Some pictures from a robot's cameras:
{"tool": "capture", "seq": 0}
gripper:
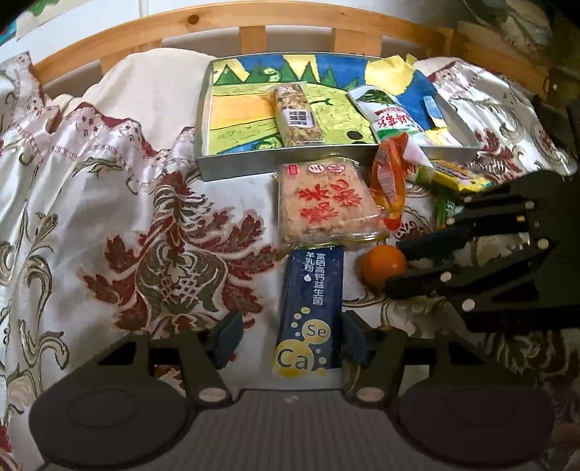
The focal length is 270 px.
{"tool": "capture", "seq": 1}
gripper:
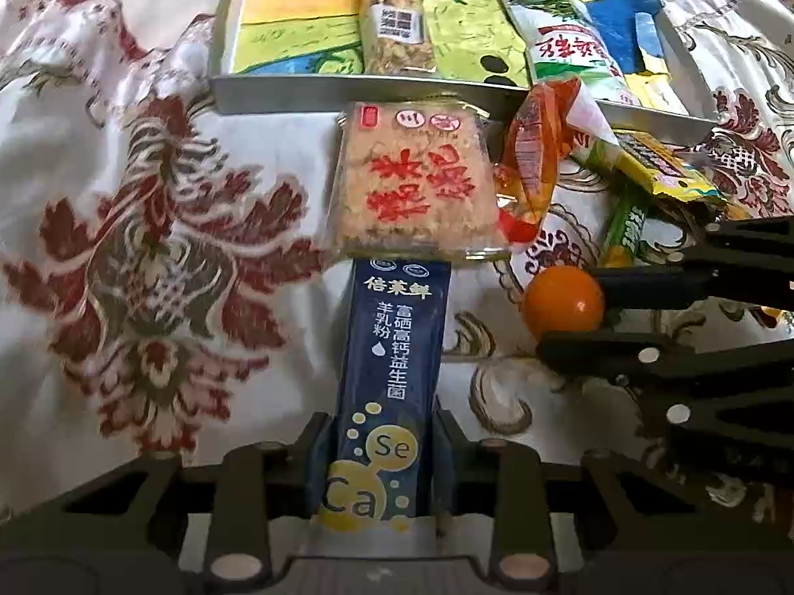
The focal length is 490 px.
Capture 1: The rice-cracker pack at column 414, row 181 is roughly 3.1 inches across.
